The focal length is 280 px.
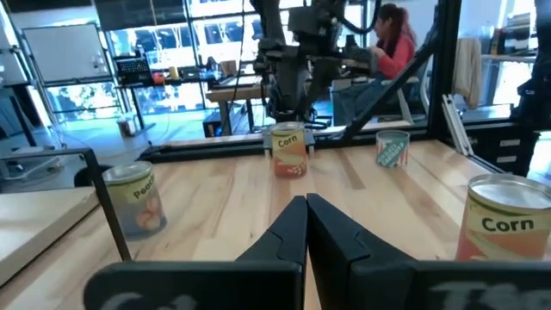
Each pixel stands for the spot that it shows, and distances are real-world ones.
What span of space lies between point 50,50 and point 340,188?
4507 millimetres

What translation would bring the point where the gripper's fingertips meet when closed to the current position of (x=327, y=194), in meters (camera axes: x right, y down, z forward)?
(0.075, 0.044, 0.373)

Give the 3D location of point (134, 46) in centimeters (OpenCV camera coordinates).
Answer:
(-187.8, -145.0, 361.8)

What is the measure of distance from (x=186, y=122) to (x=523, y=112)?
153.41 inches

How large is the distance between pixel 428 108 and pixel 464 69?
8.577 feet

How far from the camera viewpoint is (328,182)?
52.4cm

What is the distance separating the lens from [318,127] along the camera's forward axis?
2.521 ft

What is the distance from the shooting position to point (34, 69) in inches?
139.24

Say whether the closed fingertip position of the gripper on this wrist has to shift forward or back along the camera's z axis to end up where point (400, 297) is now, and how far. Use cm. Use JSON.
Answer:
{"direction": "back", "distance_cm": 7.0}

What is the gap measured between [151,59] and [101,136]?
1.262m

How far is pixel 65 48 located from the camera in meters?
3.529

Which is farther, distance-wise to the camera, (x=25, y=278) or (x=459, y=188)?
(x=459, y=188)

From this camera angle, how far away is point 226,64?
11.222 feet

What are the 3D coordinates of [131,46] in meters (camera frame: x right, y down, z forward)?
(-1.922, -1.460, 3.614)

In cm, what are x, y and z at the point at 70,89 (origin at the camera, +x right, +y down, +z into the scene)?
(-279.0, -92.0, 369.7)

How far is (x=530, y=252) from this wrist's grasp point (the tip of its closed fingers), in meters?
0.263

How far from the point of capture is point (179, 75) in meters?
3.545

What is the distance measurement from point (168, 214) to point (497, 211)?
17.33 inches

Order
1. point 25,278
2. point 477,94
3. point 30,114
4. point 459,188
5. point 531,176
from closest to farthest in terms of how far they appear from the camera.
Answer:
point 25,278 < point 459,188 < point 531,176 < point 477,94 < point 30,114

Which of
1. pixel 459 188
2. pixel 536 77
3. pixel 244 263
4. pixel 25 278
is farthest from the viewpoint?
pixel 536 77

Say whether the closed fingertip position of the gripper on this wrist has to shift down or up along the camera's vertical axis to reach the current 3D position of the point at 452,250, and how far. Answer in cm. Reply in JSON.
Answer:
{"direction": "down", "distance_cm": 9.2}

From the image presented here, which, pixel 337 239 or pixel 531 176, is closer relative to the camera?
pixel 337 239

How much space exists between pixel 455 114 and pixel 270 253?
701mm

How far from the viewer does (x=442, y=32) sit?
59.6 centimetres

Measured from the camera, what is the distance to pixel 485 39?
3.180 metres

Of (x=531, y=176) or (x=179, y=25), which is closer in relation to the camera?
(x=531, y=176)

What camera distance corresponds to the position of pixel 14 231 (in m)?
0.180
